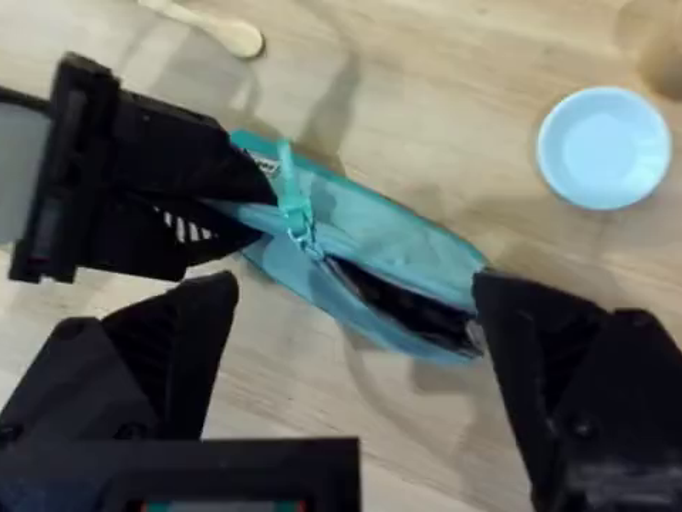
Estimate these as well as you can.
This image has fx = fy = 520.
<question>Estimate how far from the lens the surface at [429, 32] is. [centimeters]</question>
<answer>36.6 cm</answer>
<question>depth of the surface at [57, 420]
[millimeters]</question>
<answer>115 mm</answer>
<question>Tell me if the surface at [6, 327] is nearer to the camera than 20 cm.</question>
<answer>no</answer>
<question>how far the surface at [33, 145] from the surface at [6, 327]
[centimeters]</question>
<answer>28.4 cm</answer>
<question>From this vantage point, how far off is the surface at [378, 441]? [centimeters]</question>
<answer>37.3 cm</answer>
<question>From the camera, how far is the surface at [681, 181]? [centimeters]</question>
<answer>33.3 cm</answer>
